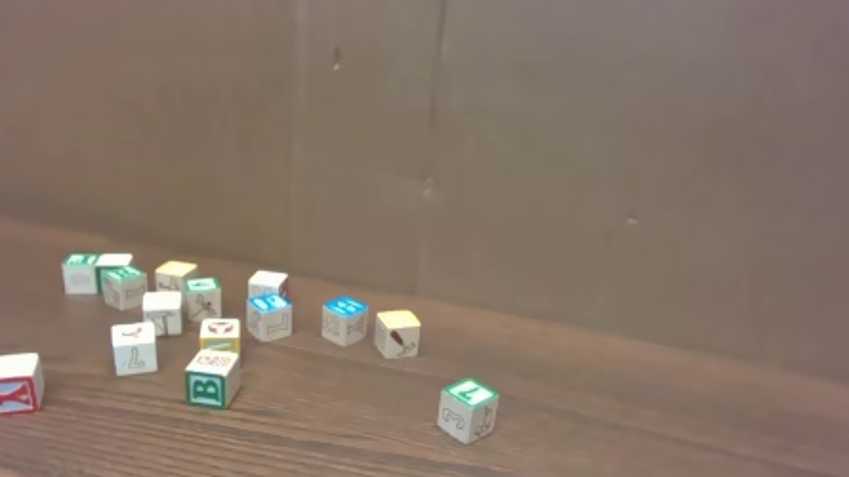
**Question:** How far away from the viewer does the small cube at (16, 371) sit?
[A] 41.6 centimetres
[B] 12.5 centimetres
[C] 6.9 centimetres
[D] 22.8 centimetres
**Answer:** A

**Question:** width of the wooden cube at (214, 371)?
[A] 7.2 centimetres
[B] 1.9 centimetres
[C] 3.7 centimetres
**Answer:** C

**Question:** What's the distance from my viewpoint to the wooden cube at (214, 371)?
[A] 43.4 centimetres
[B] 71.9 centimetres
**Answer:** A

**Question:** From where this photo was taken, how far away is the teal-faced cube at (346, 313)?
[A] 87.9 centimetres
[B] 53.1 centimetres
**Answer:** B

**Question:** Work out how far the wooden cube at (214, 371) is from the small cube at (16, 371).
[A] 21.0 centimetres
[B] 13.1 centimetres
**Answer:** B

